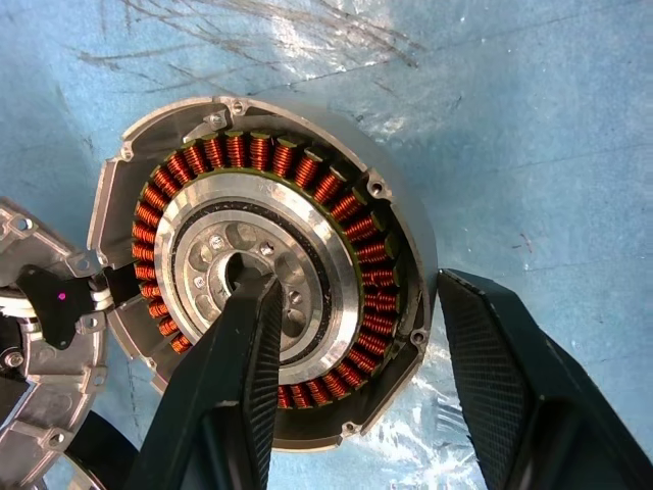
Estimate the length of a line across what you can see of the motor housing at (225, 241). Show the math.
Real size ≈ 9.6 cm
Edges: (100, 179), (427, 341)
Size in pixels = √((427 − 100)² + (341 − 179)²) = 365 px
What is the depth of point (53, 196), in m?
0.143
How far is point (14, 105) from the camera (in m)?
0.134
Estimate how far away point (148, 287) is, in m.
0.117
